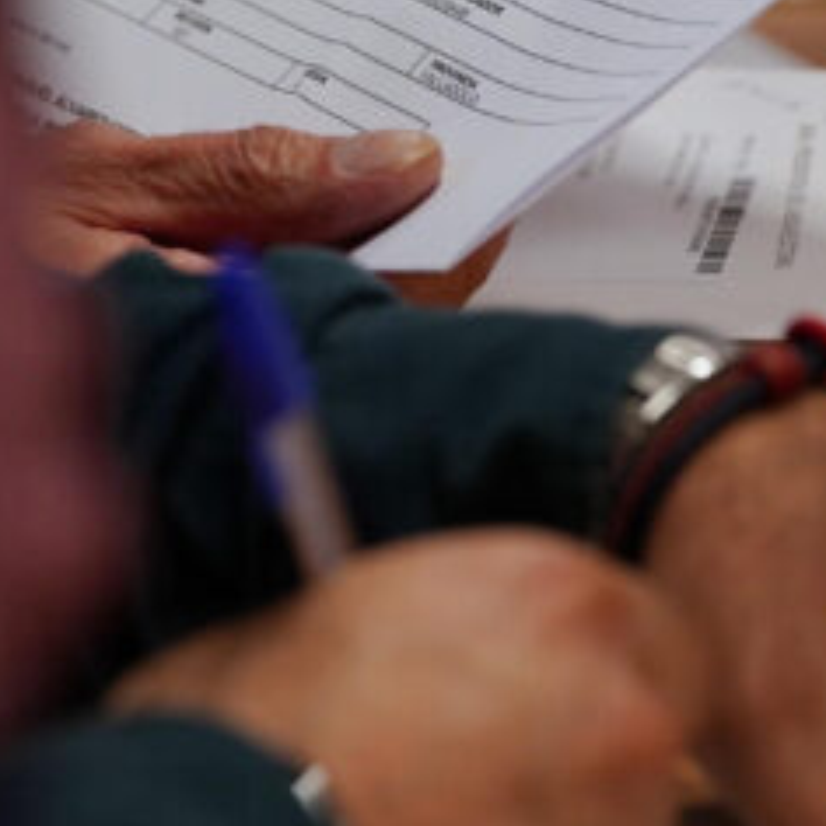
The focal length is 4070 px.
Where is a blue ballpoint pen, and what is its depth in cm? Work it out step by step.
Position in the image: (281, 414)
Opposite edges: (229, 253), (330, 572)
Span in the image = sqrt((330 - 229)^2 + (572 - 253)^2) = 335 px
Real span ≈ 8.0 cm
Depth = focal length * real span / span in the image = 4070 * 8.0 / 335 = 97.2 cm
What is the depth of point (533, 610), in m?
0.948
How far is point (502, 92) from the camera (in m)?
1.401
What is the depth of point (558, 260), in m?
1.433
